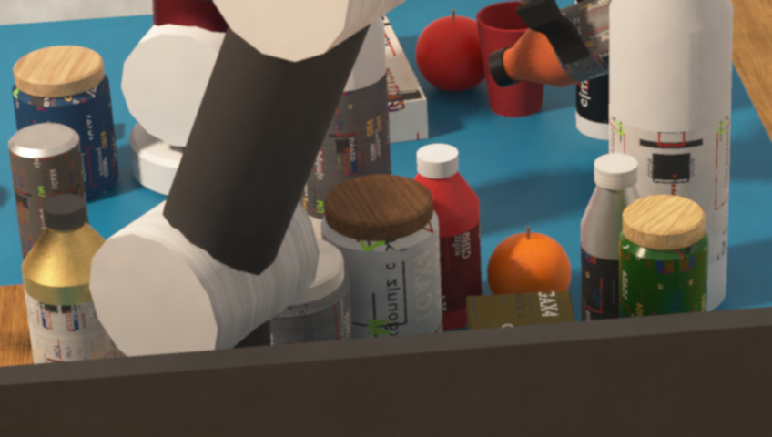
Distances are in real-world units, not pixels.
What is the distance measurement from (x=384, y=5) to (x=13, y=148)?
22.05 inches

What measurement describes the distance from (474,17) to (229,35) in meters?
0.959

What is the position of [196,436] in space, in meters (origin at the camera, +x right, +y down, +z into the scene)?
(-0.106, 0.122, 1.369)

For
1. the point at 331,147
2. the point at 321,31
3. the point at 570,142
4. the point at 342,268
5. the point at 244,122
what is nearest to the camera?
the point at 321,31

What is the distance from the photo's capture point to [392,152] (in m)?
2.087

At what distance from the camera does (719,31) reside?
1.727 metres

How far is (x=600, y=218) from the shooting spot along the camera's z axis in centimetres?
171.1

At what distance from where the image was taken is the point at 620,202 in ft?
5.595

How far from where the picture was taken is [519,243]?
1.818 m

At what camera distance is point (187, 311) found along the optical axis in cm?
147.0

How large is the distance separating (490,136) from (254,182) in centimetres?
70.2

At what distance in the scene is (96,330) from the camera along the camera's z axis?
171.3cm

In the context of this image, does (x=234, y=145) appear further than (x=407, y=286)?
No

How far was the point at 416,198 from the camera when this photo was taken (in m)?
1.734

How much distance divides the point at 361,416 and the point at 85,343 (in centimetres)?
39.5

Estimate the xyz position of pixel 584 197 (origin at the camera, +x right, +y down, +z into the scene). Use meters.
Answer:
(0.162, -0.017, 2.001)
